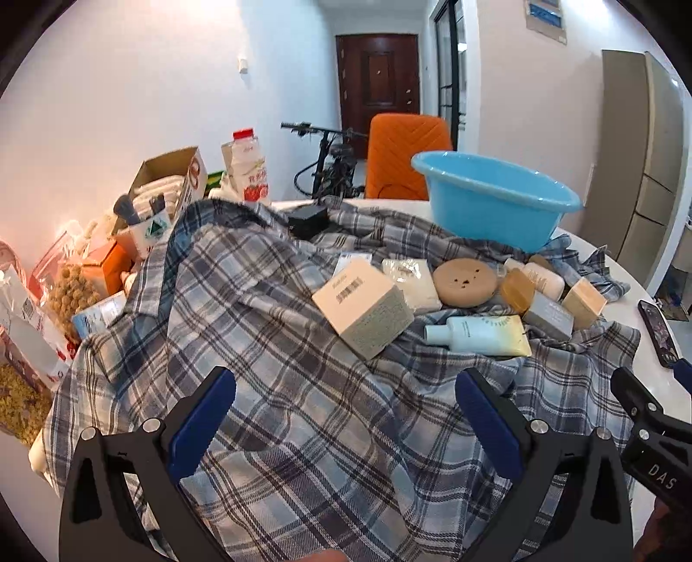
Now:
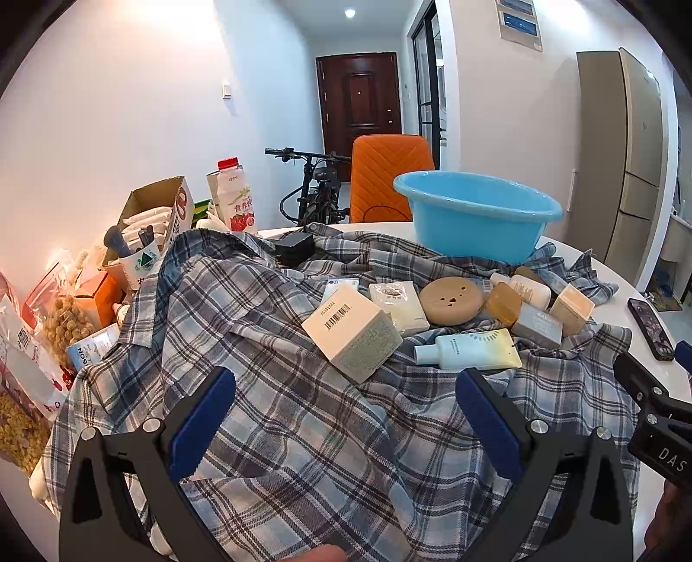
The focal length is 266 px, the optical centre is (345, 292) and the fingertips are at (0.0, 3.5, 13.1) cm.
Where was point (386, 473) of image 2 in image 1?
[389, 454]
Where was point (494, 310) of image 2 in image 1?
[508, 295]
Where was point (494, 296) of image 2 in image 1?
[508, 281]
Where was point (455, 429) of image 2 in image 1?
[461, 413]
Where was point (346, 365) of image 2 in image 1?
[355, 340]
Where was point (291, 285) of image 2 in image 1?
[303, 256]
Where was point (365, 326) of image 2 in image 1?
[376, 302]
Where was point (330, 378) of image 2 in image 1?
[338, 352]
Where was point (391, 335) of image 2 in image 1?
[403, 312]
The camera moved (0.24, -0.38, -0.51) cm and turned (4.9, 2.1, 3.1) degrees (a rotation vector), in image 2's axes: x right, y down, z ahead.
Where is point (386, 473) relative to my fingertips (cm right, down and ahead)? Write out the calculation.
Match in image 1: (389, 454)
Lens distortion: too large to triangulate
Estimated depth ≈ 14.7 cm
Right of the camera ≈ 2.7 cm
Down from the camera ≈ 12.1 cm
From the fingertips = (right, down, depth) - fingertips = (2.7, 12.1, 14.7) - (0.0, 3.5, 13.1) = (2.7, 8.6, 1.6) cm
If I closed now, would that point be between the fingertips? no
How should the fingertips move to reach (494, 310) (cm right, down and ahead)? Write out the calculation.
Match in image 1: (508, 295)
Lens distortion: too large to triangulate
Estimated depth ≈ 26.1 cm
Right of the camera ≈ 16.5 cm
Down from the camera ≈ 2.0 cm
From the fingertips = (right, down, depth) - fingertips = (16.5, 2.0, 26.1) - (0.0, 3.5, 13.1) = (16.5, -1.5, 13.0) cm
If I closed now, would that point be between the fingertips? no
